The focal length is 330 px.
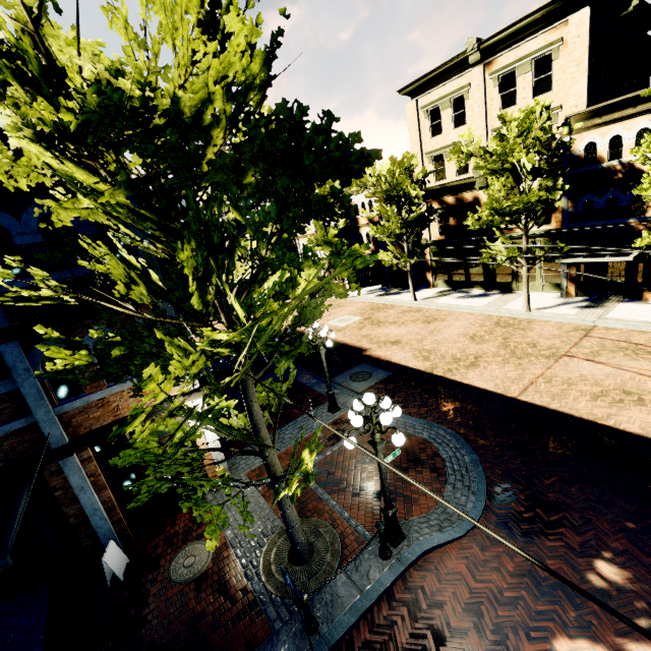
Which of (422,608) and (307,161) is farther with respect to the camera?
(422,608)

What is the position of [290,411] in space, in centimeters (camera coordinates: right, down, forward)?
(-144, 353, 1335)

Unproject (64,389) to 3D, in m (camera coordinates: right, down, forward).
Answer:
(-5.98, 1.46, 7.46)

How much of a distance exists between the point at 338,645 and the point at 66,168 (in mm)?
8188

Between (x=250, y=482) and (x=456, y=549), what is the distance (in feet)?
15.5

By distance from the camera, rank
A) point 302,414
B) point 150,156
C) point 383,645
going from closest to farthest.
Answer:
point 150,156, point 383,645, point 302,414

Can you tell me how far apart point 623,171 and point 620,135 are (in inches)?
64.8

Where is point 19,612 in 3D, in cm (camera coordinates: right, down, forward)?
(-692, 650, 737)

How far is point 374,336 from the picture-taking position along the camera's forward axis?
20.0 m

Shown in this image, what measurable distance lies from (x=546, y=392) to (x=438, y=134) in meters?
19.7

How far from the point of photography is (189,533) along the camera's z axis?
8.55 metres

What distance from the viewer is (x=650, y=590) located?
18.5ft

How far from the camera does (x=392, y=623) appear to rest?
19.4ft

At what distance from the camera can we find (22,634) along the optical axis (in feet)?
22.6

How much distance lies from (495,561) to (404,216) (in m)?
21.1

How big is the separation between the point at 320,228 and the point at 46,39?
998 inches

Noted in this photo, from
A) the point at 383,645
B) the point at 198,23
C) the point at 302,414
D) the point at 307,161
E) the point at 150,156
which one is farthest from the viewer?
the point at 302,414

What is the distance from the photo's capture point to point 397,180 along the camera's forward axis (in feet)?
73.6

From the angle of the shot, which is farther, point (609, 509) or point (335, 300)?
point (335, 300)

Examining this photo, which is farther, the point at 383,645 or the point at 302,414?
the point at 302,414

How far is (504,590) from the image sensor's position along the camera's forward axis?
6066 mm

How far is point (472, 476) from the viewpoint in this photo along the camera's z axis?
8.59m

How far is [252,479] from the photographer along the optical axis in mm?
10000
